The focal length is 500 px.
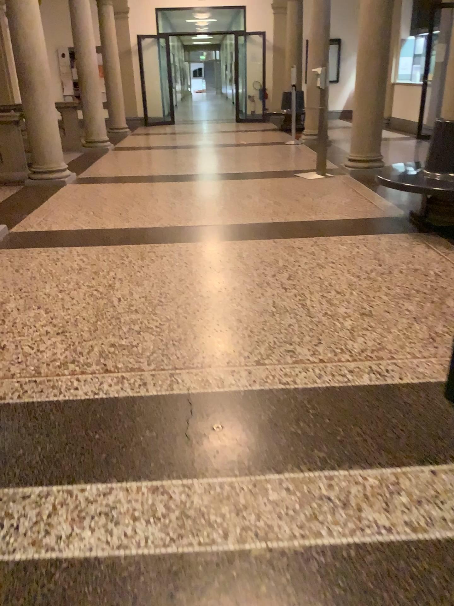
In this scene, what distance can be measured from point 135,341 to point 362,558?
1566 millimetres

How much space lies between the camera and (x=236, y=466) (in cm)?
177

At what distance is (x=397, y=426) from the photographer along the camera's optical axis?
1.94 metres

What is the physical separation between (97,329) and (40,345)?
0.31 metres

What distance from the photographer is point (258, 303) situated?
2990mm

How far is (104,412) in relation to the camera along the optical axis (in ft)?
6.80

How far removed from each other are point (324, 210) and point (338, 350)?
2650mm

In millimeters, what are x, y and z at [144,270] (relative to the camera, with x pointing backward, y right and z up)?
(-3568, -580, 188)

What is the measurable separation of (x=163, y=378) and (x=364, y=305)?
1.30 m

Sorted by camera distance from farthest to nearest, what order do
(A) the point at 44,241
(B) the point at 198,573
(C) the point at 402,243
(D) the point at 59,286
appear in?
(A) the point at 44,241, (C) the point at 402,243, (D) the point at 59,286, (B) the point at 198,573

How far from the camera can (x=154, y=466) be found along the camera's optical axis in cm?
179

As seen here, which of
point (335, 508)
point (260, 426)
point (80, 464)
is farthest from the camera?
point (260, 426)

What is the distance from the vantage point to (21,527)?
1540 millimetres

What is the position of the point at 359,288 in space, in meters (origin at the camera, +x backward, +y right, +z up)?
(-3.14, 0.83, 0.05)

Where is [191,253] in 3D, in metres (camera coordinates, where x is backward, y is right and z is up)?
(-3.86, -0.26, 0.33)

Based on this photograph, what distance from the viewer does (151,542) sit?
4.86ft

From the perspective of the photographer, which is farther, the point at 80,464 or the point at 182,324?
the point at 182,324

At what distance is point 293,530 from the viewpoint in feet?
4.92

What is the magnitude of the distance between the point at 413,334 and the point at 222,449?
1.30 metres

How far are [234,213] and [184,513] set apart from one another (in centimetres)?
360

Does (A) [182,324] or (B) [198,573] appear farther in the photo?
(A) [182,324]

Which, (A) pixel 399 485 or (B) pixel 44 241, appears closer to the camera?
(A) pixel 399 485

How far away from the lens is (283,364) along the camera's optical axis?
2.37 m
